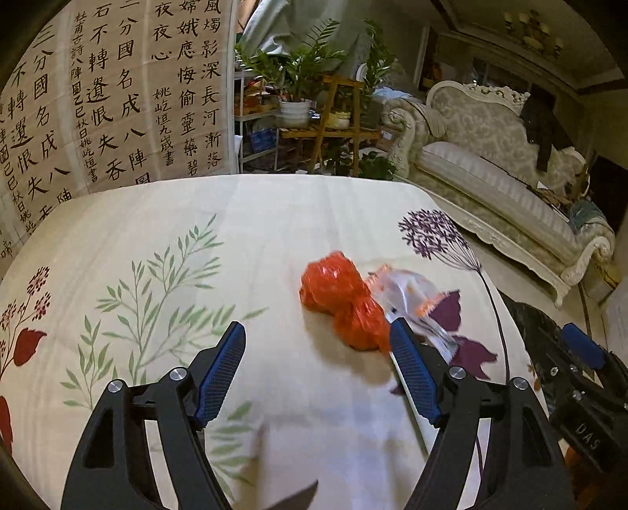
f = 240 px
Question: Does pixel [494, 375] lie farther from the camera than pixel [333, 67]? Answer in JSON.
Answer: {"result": false}

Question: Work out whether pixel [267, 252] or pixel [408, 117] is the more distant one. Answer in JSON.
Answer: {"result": "pixel [408, 117]"}

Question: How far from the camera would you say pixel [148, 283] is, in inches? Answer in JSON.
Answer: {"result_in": 7.4}

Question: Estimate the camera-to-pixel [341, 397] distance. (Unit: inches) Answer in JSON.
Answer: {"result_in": 5.7}

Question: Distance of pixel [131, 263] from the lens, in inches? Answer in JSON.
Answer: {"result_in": 8.0}

